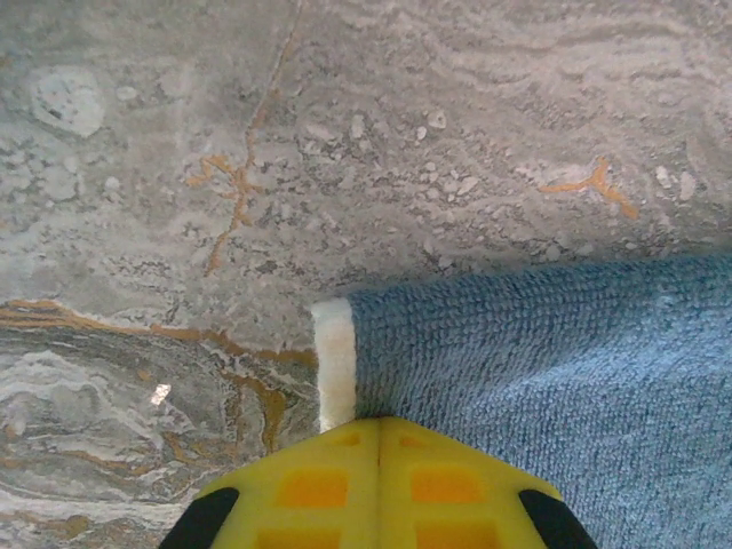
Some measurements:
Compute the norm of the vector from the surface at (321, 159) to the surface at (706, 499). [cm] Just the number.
12.6
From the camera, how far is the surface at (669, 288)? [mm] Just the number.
86
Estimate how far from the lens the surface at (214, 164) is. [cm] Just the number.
7.4
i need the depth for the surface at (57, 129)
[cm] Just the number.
6.9
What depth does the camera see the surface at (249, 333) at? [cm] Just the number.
8.4
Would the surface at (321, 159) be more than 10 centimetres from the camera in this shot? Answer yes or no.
No.
